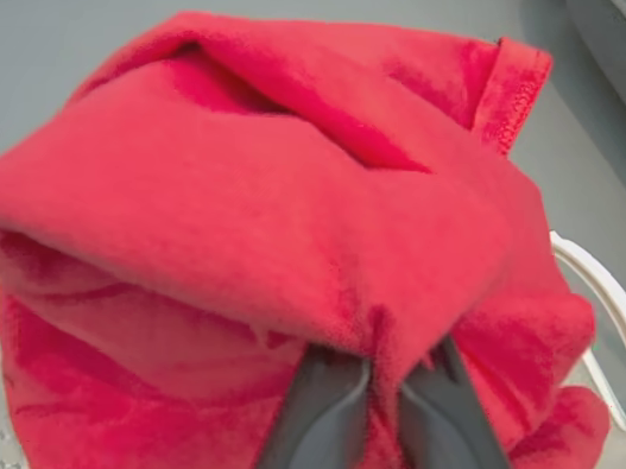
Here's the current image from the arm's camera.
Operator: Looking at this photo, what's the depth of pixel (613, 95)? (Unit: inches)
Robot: 21.8 inches
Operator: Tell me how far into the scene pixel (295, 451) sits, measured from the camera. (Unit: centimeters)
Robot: 7.0 centimeters
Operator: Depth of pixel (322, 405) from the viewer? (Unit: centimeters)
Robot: 7.7 centimeters
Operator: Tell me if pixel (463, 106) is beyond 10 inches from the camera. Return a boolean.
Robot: False
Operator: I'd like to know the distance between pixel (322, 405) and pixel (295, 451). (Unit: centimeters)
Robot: 0.9 centimeters
